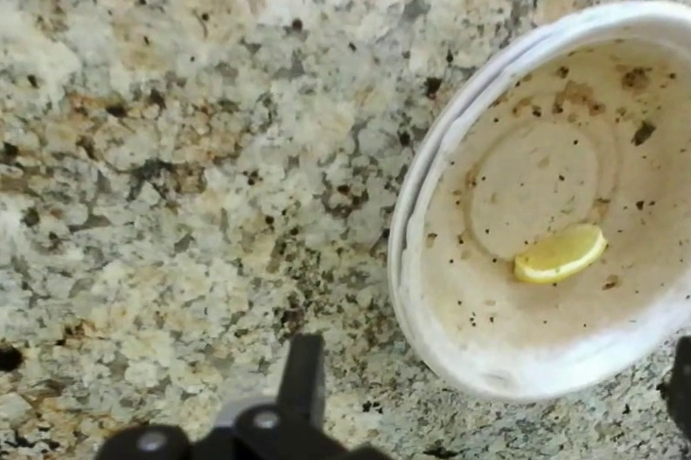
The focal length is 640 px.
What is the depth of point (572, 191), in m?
0.371
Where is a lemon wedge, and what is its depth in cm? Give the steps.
Position in the image: (560, 253)
Edges: (515, 276), (603, 236)
Span in the image = √((603 − 515)² + (276 − 236)²) = 97 px
Actual span ≈ 5.7 cm
Depth = focal length × actual span ÷ span in the image = 640 × 5.7 ÷ 97 = 37.6 cm
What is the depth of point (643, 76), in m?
0.320
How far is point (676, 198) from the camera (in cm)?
36.8
